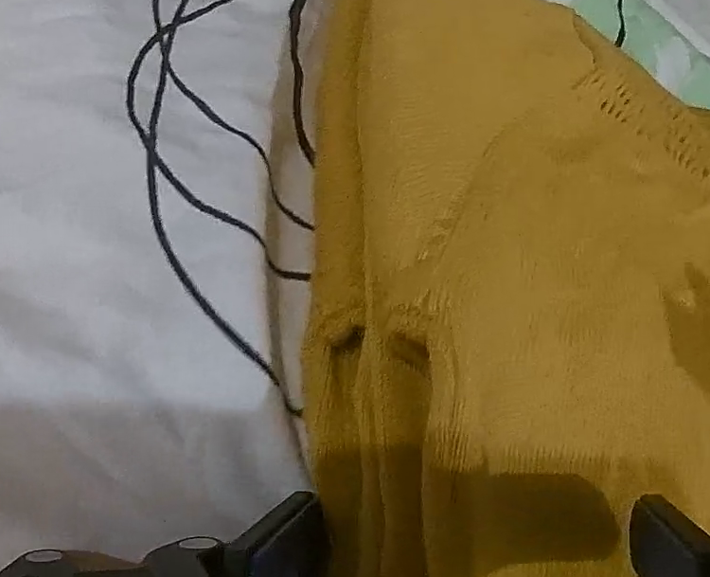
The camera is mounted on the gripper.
**What is the depth value of the surface at (329,342)?**
13.8 cm

**depth from camera for the surface at (443,536)**
11.7 cm

**From this vantage point, how far off is the surface at (552,194)?**
16.8 cm

**Estimate the true distance between the surface at (552,194) and the surface at (68,60).**
12.0 cm

**The surface at (489,63) — depth?**
18.2 cm

